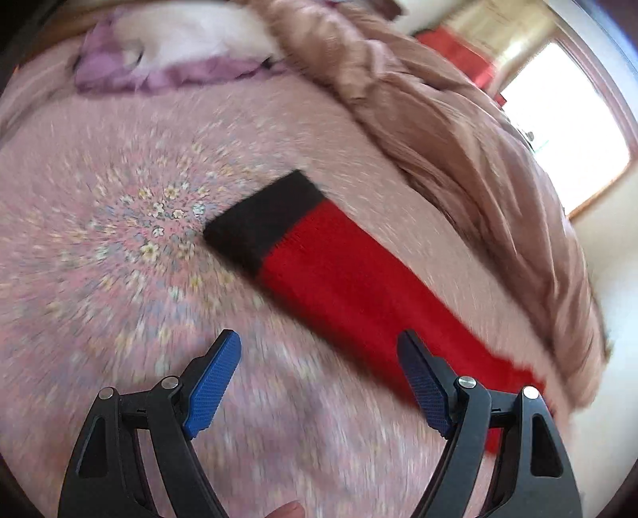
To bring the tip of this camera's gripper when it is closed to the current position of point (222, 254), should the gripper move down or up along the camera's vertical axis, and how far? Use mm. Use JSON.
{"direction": "up", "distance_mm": 41}

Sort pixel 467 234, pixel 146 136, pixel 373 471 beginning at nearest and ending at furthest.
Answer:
1. pixel 373 471
2. pixel 146 136
3. pixel 467 234

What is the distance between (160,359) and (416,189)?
32.0 centimetres

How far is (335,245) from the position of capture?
0.515 ft

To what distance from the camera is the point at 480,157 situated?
0.251m

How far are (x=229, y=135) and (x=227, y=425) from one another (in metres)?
0.202

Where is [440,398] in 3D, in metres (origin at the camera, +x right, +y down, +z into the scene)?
(0.040, 0.043, 0.065)

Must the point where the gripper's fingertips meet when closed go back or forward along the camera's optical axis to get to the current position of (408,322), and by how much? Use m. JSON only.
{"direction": "forward", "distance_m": 0.024}

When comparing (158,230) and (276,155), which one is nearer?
(158,230)

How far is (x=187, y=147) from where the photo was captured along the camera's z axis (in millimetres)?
145

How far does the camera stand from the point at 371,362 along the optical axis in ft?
0.435

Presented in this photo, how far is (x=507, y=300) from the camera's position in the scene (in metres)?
0.297

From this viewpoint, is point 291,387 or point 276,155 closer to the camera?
point 291,387

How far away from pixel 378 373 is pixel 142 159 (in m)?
0.206

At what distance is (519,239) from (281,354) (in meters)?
0.358

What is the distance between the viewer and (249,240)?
125 mm

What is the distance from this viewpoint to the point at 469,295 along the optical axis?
24.0 centimetres

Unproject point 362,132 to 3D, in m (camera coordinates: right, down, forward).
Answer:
(0.061, -0.190, 0.304)

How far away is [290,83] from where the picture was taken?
0.970 ft

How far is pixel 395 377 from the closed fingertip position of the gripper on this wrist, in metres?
0.057

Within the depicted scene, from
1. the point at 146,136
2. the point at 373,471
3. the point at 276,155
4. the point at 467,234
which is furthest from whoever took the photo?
the point at 467,234

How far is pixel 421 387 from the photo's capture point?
81 mm

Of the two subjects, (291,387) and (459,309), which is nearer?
(291,387)

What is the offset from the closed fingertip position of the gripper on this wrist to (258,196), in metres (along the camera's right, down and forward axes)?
(-0.037, -0.079, 0.015)

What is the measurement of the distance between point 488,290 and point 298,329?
0.280m

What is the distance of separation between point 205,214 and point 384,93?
1.002ft

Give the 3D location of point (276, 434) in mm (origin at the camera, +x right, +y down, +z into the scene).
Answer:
(-19, 76, 91)
